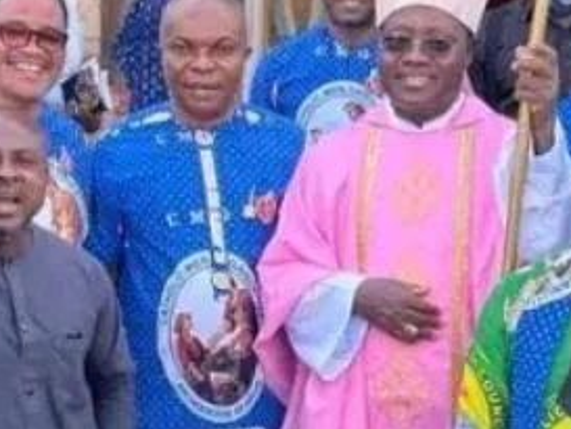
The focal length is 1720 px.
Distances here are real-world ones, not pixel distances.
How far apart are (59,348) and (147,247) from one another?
0.52 meters

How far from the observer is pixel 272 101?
532cm

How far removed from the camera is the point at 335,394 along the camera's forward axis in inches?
154

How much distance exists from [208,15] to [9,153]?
2.28ft

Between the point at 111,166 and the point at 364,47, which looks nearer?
the point at 111,166

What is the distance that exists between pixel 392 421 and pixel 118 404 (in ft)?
2.04

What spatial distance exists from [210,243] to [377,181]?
43 cm

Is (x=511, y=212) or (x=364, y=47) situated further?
(x=364, y=47)

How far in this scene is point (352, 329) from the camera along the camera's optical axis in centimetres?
388

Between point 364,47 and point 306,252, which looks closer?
point 306,252

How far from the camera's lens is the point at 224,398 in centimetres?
407

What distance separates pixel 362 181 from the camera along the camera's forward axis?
13.0 feet

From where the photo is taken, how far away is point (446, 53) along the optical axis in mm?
3947

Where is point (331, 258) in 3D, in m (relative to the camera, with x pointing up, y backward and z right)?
(-0.10, -3.97, 0.11)

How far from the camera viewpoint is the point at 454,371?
385 centimetres

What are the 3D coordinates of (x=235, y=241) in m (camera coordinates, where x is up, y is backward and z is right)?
(-0.06, -4.08, -0.12)

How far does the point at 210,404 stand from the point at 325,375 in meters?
0.33

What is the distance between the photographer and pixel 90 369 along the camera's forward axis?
3777 millimetres

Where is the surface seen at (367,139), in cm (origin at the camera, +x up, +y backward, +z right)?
(17, -402, 19)

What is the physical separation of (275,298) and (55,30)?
0.83 m

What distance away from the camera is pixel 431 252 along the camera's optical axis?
3926mm
